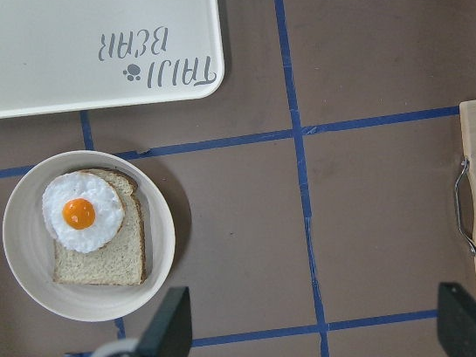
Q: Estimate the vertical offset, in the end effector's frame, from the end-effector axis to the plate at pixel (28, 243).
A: 8.3 centimeters down
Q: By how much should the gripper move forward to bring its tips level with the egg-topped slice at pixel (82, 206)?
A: Roughly 28.8 centimeters
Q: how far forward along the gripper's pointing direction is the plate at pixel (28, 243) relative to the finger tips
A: Roughly 30.8 centimeters
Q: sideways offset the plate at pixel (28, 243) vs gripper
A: 31.0 centimeters left
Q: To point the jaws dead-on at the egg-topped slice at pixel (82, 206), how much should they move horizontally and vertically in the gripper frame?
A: 23.4 centimeters left and 3.4 centimeters down
